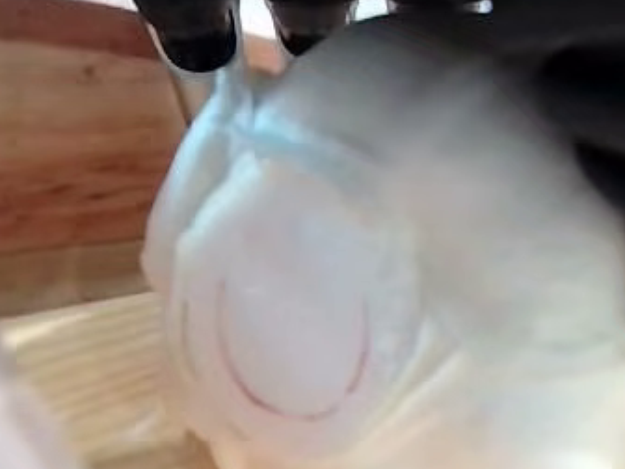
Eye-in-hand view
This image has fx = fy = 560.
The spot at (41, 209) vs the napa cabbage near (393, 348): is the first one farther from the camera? yes
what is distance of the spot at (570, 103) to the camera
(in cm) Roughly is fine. 6
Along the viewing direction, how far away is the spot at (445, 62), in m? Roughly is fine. 0.07
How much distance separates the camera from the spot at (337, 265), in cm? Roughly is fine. 7
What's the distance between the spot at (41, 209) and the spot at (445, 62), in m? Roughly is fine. 0.16
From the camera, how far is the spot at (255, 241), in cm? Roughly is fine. 8
